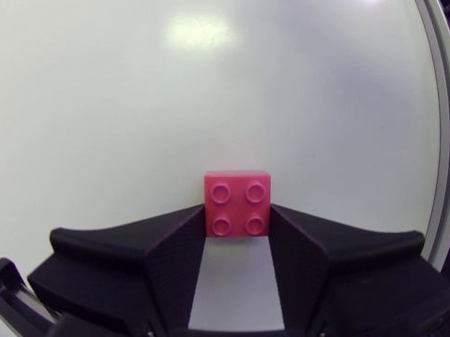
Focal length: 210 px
the red brick span across - 1.2 inches
